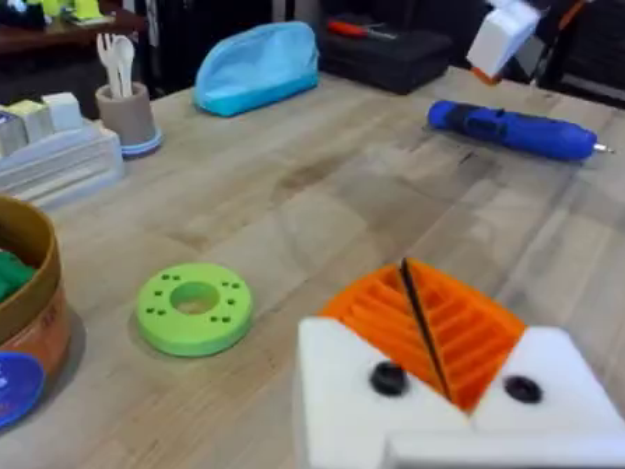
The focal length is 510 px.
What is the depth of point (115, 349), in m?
0.37
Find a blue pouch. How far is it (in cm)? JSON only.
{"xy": [260, 65], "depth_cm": 72.4}
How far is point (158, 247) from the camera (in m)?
0.47
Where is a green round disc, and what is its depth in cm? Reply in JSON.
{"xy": [196, 300], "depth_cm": 40.7}
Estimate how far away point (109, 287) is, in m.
0.42
